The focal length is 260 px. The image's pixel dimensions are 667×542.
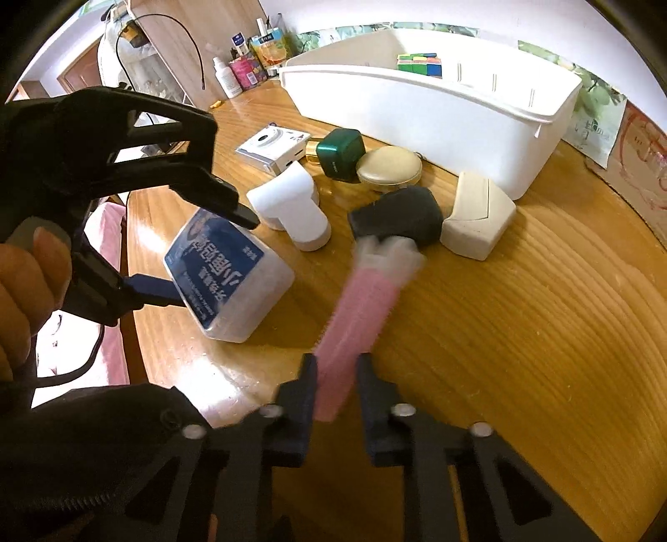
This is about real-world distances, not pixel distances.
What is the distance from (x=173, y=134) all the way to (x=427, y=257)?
161 millimetres

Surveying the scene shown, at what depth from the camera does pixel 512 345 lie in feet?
0.408

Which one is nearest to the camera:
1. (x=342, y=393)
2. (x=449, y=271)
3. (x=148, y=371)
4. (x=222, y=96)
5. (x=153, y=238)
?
(x=342, y=393)

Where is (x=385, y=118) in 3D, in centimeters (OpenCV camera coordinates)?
(4.1, -15.3, 18.4)

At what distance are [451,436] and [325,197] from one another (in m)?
0.195

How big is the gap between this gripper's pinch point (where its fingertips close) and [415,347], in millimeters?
45

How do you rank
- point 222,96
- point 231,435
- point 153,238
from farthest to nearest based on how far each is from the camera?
1. point 222,96
2. point 153,238
3. point 231,435

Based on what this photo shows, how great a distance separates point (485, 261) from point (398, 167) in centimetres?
9.7

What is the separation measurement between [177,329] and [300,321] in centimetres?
12.0

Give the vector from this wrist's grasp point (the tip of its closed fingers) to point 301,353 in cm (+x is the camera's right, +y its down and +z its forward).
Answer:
(-2.4, 0.0, 2.7)

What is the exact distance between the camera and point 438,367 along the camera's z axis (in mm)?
132

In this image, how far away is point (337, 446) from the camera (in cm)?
12.8

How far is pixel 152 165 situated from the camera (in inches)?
3.33

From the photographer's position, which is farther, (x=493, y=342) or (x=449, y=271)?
(x=449, y=271)

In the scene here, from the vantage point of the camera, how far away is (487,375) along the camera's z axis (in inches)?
4.81

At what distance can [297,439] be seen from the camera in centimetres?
7.0

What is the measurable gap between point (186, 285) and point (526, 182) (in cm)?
23.8

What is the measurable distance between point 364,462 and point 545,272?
0.168 meters

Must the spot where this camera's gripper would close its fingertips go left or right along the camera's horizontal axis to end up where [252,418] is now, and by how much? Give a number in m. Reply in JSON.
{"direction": "left", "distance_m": 0.029}

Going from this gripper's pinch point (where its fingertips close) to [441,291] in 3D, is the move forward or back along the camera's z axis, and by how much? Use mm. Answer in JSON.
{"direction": "forward", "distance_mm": 21}

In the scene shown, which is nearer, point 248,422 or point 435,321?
point 248,422

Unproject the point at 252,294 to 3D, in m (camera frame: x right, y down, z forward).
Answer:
(-0.044, 0.000, 0.128)

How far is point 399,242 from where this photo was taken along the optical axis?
144mm

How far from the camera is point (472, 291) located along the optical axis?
0.473 ft

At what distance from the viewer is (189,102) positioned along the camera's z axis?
17.43 inches

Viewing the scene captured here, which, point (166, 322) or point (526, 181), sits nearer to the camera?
point (526, 181)

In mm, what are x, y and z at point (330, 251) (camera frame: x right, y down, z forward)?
(-5, -31, 182)
